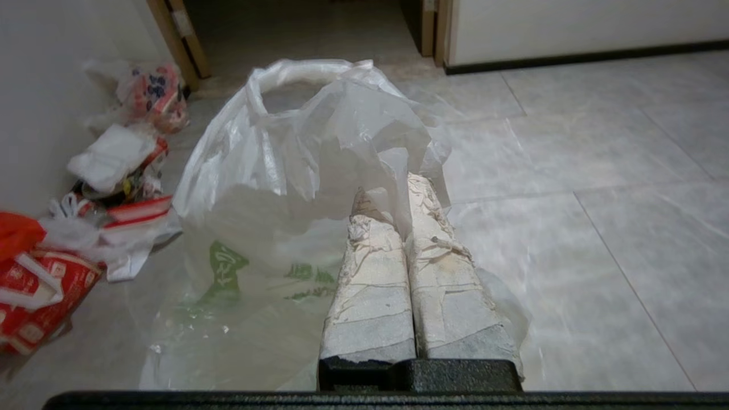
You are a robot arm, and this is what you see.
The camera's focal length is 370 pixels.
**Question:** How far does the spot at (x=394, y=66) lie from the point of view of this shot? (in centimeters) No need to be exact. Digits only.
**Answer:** 174

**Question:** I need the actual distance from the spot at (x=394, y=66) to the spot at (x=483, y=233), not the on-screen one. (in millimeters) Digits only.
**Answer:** 1057

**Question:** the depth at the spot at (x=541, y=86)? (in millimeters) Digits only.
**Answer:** 1500

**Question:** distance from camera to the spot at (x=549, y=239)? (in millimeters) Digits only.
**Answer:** 972

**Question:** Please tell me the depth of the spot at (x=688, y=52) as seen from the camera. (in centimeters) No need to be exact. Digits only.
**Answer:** 160

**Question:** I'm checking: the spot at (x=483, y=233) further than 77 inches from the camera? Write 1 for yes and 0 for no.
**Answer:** 0

